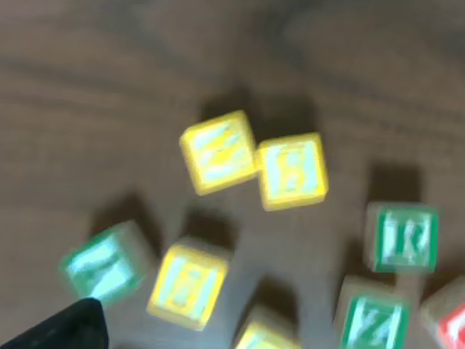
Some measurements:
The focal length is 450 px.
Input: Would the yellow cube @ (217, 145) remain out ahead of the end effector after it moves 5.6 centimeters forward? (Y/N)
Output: Y
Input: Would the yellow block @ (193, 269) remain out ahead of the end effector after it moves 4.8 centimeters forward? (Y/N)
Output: Y
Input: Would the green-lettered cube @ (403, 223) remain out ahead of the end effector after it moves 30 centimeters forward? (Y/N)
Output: N
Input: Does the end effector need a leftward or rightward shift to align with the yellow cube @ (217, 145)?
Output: For the yellow cube @ (217, 145), it's left.
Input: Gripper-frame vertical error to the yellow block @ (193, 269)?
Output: For the arm to point straight at the yellow block @ (193, 269), its up/down shift in the end effector's frame is 6.6 centimeters down.
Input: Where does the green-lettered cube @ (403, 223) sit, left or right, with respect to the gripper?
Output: Right for the green-lettered cube @ (403, 223).
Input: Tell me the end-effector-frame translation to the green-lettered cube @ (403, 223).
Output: Move 5.4 centimeters right, 4.9 centimeters down and 11.3 centimeters forward.
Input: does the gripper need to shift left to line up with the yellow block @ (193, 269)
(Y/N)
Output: Y
